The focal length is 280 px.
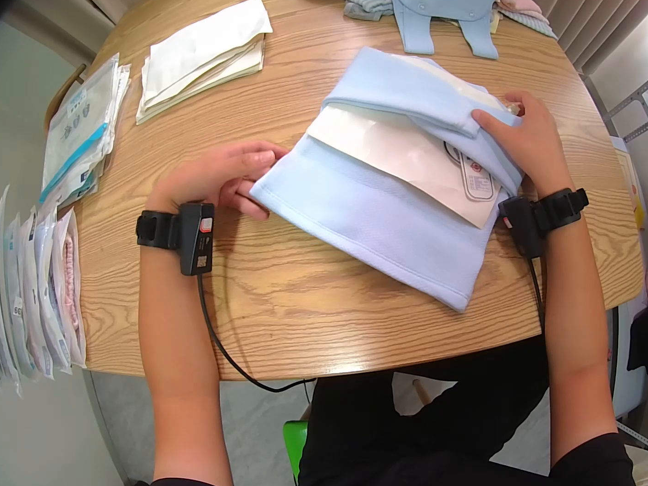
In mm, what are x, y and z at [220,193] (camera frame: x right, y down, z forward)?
(-120, -58, 311)

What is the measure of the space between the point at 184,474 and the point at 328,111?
41.3 cm

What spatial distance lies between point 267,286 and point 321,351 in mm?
94

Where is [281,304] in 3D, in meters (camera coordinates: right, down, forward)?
(-0.048, 0.067, 0.305)

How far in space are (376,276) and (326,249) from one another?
6.1cm

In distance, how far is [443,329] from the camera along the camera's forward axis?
27.5cm

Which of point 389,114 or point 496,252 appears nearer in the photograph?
point 496,252

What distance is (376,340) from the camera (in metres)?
0.284

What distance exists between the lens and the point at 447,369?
430 mm

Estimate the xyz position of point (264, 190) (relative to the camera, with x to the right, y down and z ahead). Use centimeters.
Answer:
(-6.5, -5.6, 29.6)

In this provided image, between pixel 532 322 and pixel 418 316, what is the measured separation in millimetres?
147

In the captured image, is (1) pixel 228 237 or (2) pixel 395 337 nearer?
(2) pixel 395 337

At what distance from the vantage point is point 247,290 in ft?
1.025

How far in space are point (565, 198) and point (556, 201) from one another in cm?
1.1

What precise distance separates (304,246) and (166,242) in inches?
5.91

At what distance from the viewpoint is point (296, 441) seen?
56.1 cm

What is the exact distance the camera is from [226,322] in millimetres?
312

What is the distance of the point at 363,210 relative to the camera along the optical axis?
291 millimetres

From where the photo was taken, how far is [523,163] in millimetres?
242

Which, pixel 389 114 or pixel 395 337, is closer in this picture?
pixel 395 337

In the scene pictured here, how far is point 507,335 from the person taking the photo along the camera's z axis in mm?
262
